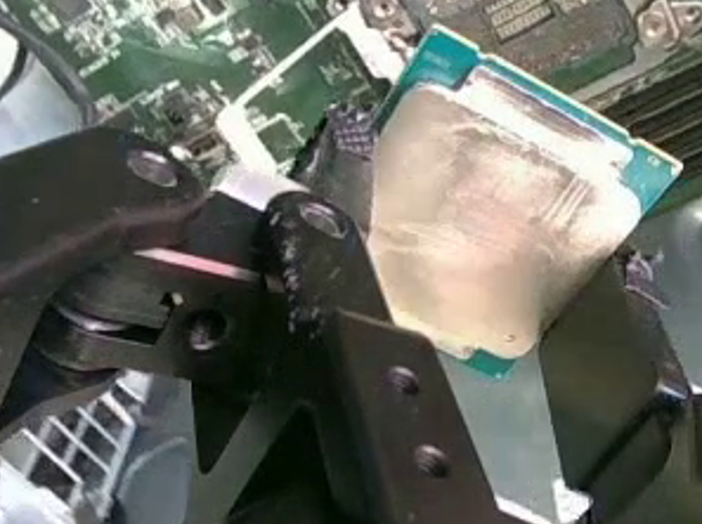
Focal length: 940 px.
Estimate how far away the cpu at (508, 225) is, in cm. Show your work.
True span ≈ 4.1 cm
Opposite edges: (375, 147), (591, 273)
Span in pixels = √((591 − 375)² + (273 − 147)²) = 250 px
Depth = focal length × true span / span in pixels = 940 × 4.1 / 250 = 15.4 cm
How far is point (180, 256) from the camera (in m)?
0.10
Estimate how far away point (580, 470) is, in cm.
13.3
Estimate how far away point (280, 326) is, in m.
0.10
